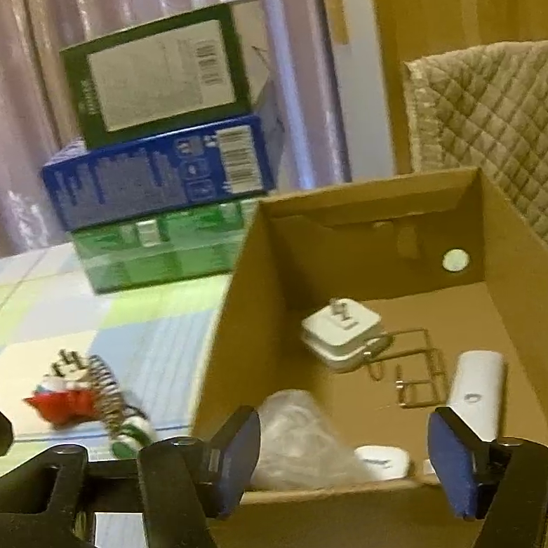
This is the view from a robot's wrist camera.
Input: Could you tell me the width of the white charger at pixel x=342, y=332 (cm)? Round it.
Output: About 7 centimeters across.
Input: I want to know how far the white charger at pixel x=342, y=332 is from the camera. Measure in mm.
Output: 456 millimeters, roughly.
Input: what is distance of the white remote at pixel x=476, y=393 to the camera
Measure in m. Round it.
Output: Roughly 0.38 meters.
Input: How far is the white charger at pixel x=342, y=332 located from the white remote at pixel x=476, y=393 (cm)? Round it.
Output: ~13 centimeters
